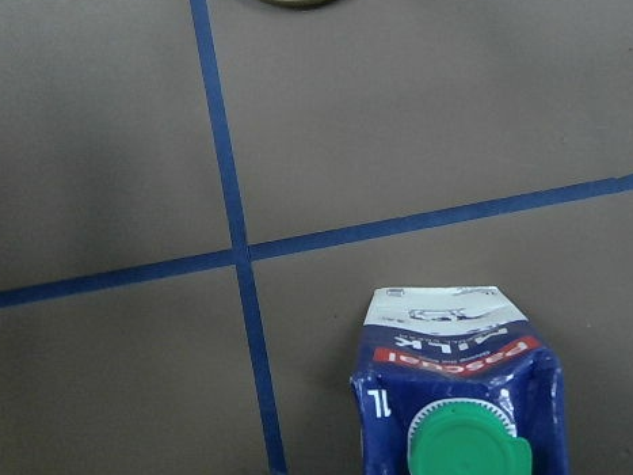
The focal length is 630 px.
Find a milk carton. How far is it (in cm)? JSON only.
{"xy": [458, 383], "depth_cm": 19.4}
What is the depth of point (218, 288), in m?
0.379
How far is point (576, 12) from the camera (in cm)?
39.3
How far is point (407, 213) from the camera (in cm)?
38.4
